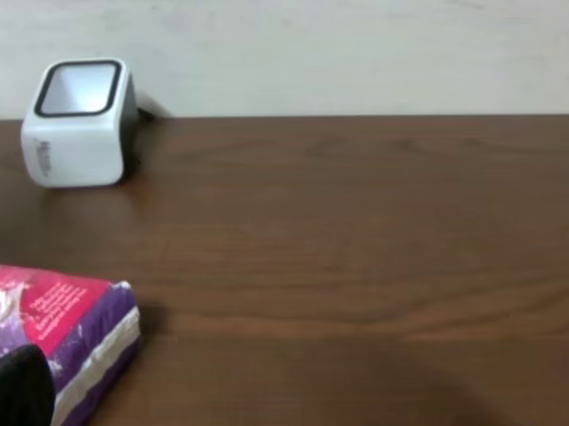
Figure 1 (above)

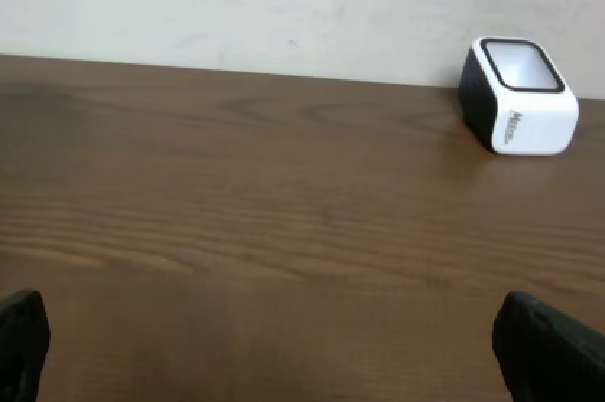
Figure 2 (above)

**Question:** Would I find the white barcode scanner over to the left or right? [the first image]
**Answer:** left

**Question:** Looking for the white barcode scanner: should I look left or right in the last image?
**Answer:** right

